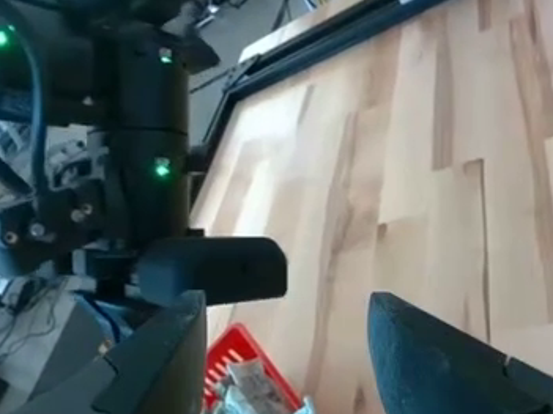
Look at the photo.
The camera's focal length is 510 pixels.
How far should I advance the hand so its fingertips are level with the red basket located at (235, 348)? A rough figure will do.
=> It's 23cm.
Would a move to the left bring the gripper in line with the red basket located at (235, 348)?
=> Yes
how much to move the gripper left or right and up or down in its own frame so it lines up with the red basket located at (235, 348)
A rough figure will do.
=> Shift 2cm left and 16cm down.
